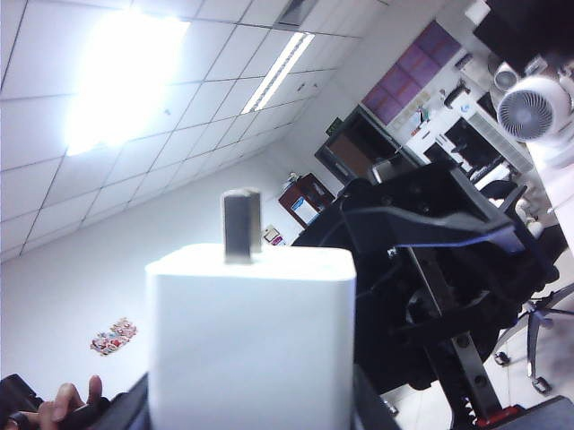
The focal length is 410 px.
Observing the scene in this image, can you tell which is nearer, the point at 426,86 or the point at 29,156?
the point at 29,156

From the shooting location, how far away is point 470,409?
0.207m

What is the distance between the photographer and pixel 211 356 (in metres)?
0.084

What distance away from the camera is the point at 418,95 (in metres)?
5.948

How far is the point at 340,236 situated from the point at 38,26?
8.014 ft

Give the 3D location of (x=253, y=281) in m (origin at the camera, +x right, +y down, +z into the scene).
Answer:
(-0.008, 0.014, 0.082)

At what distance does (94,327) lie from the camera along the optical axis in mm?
3683

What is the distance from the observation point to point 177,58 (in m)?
3.118

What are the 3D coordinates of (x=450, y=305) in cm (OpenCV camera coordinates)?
(8.1, 4.7, 20.9)

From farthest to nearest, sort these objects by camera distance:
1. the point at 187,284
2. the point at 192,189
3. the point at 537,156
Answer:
the point at 192,189 > the point at 537,156 > the point at 187,284

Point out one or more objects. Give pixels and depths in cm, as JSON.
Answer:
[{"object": "white charger", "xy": [250, 337], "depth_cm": 8.3}]

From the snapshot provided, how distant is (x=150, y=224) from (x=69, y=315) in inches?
52.33

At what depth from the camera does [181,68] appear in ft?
10.671

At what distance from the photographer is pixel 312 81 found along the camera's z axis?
591.6cm

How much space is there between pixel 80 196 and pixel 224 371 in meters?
4.039

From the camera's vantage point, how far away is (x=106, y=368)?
11.580 ft

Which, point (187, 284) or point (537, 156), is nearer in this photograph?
point (187, 284)

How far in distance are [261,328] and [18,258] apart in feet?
14.396
